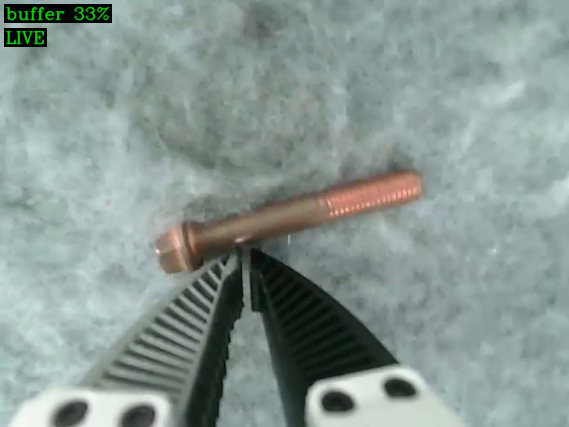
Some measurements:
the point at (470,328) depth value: 14 centimeters.
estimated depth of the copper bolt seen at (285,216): 12 centimeters.
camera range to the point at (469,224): 13 centimeters.
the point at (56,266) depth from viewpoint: 13 centimeters.
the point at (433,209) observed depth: 13 centimeters.
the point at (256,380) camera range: 15 centimeters.
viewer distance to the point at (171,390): 8 centimeters.
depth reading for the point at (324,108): 12 centimeters.
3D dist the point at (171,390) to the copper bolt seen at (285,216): 6 centimeters.
